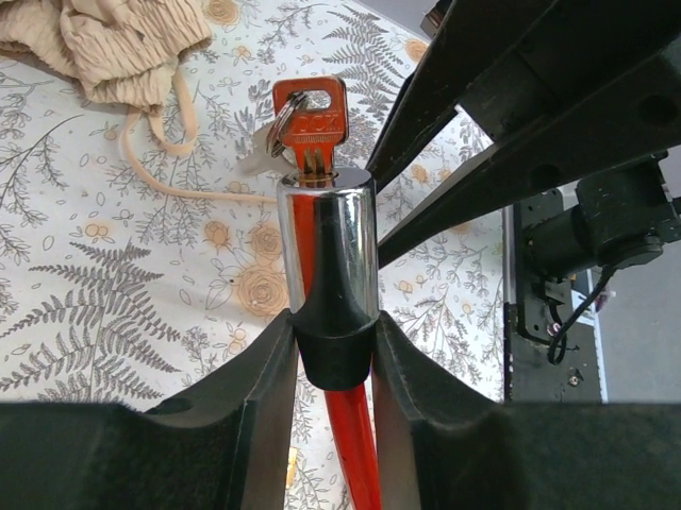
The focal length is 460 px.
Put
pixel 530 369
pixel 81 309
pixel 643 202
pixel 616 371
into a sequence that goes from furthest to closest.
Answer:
pixel 616 371 > pixel 530 369 > pixel 643 202 > pixel 81 309

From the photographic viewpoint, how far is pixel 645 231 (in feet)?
1.197

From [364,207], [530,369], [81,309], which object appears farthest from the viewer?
[530,369]

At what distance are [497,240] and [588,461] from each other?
0.473 m

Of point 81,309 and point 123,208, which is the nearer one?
point 81,309

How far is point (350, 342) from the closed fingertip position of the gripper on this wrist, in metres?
0.029

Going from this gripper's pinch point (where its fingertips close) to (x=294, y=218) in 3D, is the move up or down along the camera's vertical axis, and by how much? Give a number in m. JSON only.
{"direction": "up", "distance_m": 0.029}

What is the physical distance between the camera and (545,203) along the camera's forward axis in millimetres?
523

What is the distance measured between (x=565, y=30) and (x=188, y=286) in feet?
0.901

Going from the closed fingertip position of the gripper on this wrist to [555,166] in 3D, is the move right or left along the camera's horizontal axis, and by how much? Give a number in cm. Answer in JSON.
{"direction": "right", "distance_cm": 6.0}

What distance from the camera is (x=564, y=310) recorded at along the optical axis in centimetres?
47.3

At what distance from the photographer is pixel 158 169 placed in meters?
0.344

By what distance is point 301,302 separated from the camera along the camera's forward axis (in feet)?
0.388

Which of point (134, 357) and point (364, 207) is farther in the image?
point (134, 357)

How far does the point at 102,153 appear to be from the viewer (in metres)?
0.331

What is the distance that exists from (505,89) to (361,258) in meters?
0.086

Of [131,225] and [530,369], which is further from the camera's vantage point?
[530,369]

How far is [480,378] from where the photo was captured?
0.404m

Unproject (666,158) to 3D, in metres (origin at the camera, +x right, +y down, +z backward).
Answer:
(0.263, -0.077, -0.364)

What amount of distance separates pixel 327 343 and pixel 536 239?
15.97 inches

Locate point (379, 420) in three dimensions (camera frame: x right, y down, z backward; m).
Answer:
(0.009, 0.037, -0.102)

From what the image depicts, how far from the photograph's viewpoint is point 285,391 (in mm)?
107

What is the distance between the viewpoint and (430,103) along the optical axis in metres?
0.133

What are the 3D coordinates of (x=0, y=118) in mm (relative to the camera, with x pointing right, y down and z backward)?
(-231, -93, -309)

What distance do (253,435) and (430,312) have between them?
1.154ft

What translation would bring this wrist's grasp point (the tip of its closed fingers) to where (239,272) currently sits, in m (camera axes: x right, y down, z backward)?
(-0.074, -0.007, -0.194)
